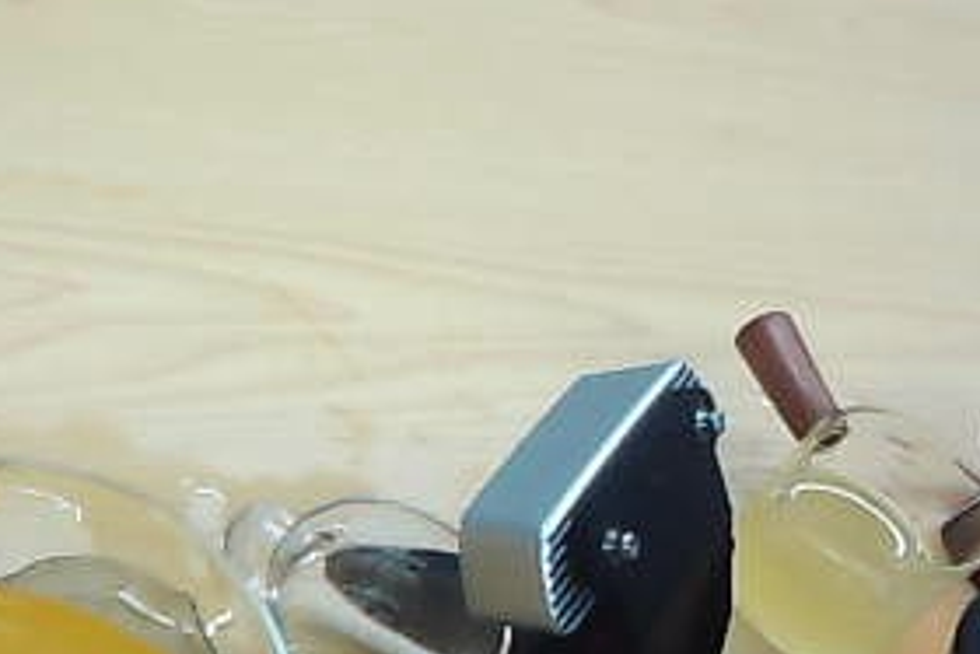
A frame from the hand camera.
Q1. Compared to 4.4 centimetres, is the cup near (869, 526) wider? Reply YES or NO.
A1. YES.

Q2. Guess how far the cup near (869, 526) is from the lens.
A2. Around 48.0 centimetres.

